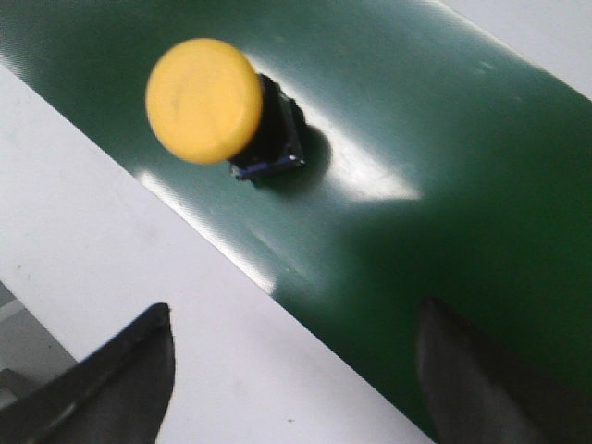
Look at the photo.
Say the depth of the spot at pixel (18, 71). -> 9.5 inches
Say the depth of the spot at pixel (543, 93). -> 7.3 inches
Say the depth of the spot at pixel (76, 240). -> 12.3 inches
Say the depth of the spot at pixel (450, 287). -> 7.7 inches
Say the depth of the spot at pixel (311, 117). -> 8.2 inches
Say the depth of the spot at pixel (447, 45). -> 7.7 inches
